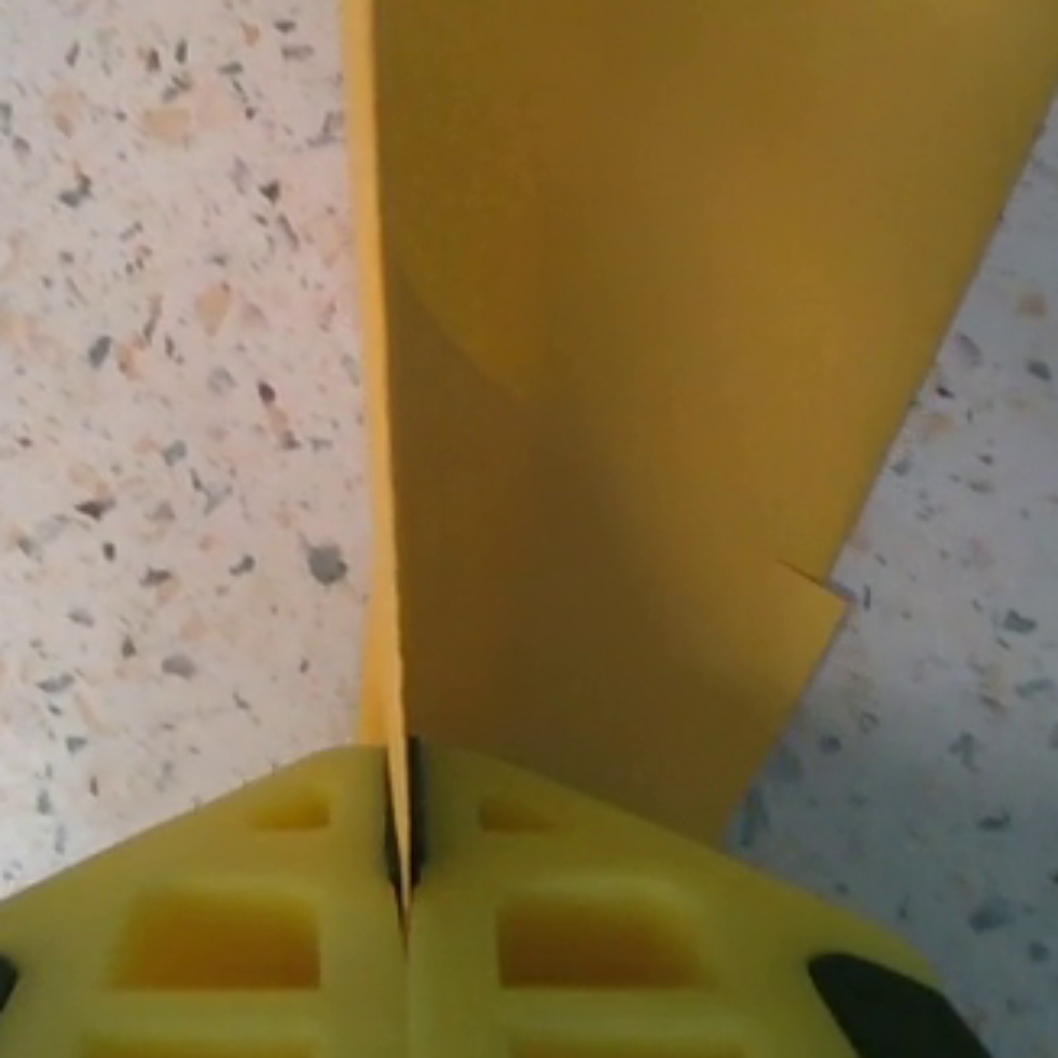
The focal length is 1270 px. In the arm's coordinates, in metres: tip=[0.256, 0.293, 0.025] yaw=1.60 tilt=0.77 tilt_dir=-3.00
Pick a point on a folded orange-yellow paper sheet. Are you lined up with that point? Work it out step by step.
Folded orange-yellow paper sheet: at (706, 147)
Going straight down, the gripper lands at: (430, 809)
Offset right in the image ≈ 0.028 m
Offset up in the image ≈ 0.060 m
Image right, in the arm's axes = (cos(yaw), sin(yaw)) = (cos(1.60), sin(1.60)) = (-0.029, 1.000)
Image up, in the arm's axes = (-sin(yaw), cos(yaw)) = (-1.000, -0.029)
Move = offset right × image right + offset up × image up = 0.028 × (-0.029, 1.000) + 0.060 × (-1.000, -0.029) = (-0.061, 0.026) m
New position = tip + move = (0.256, 0.293) + (-0.061, 0.026) = (0.195, 0.319) m
Length of the move = √((-0.061)² + 0.026²) = 0.066 m
Lined up (within 0.02 m)? 0.066 ≥ 0.02, so no
